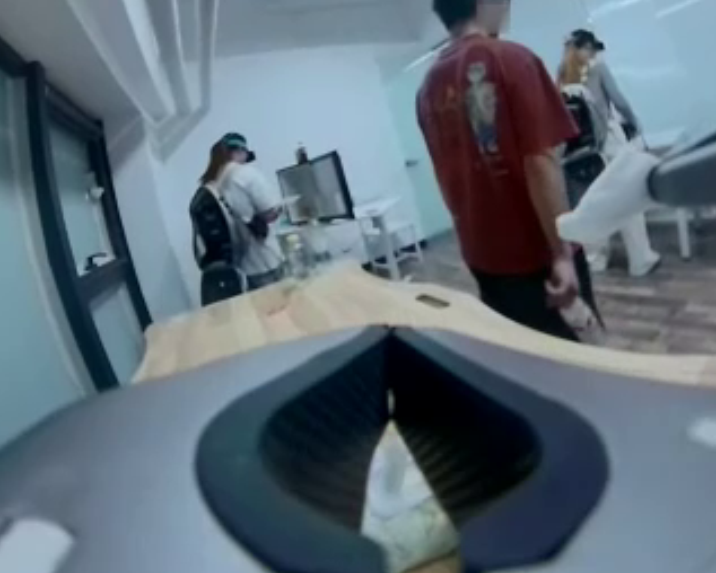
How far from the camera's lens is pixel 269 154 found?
10.079ft

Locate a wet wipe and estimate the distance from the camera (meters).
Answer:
(608, 199), 0.165 meters

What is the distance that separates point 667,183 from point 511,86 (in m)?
0.65

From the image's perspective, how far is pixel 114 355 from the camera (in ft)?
5.10

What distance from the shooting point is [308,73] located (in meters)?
3.04

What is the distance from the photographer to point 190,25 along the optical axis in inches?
96.53

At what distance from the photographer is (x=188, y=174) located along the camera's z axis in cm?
283.4

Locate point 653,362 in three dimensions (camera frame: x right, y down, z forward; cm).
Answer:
(36.6, 12.6, 36.8)

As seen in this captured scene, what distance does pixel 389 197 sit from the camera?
3.65 m

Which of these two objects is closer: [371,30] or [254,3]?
[254,3]

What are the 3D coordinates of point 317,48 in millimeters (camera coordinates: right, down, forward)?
(-488, -2485, 3009)

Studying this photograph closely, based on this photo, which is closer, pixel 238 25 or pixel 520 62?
pixel 520 62

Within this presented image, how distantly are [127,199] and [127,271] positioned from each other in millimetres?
438

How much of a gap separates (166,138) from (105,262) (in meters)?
1.65

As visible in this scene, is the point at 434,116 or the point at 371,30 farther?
the point at 371,30

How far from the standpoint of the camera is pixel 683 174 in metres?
0.12

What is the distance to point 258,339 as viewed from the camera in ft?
2.85

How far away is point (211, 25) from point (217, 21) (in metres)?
1.86
